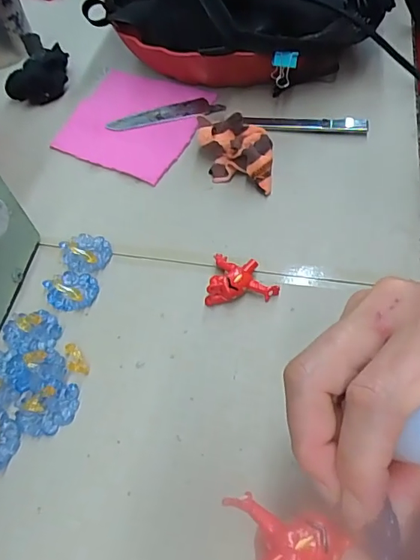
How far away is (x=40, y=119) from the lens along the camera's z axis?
43.3cm

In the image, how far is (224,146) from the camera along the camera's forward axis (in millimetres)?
364

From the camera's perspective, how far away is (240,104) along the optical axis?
1.378 ft

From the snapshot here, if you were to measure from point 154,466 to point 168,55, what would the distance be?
325 mm

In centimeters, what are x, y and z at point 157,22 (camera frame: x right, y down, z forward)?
(-4.6, -22.7, 40.4)

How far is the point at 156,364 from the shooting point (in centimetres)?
29.4

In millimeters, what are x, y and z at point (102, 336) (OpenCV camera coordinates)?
(-72, 38, 309)

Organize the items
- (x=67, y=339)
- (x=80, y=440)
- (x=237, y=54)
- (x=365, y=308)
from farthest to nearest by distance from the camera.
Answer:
(x=237, y=54)
(x=67, y=339)
(x=80, y=440)
(x=365, y=308)

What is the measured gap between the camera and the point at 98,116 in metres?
0.42

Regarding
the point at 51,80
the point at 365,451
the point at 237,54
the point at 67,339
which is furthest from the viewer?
the point at 51,80

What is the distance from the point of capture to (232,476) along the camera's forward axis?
0.26 meters

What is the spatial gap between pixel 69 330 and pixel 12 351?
0.04 m

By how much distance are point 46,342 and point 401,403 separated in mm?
232

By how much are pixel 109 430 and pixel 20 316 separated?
0.339ft

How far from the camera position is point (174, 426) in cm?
27.2

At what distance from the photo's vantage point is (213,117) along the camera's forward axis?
1.362ft

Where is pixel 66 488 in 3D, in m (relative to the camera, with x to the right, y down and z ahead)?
(-0.080, 0.116, 0.258)

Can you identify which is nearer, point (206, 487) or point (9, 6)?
point (206, 487)

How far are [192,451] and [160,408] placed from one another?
0.106 feet

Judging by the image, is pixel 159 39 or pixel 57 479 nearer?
pixel 57 479

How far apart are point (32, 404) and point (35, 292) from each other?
0.272 feet

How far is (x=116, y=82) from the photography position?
0.45m
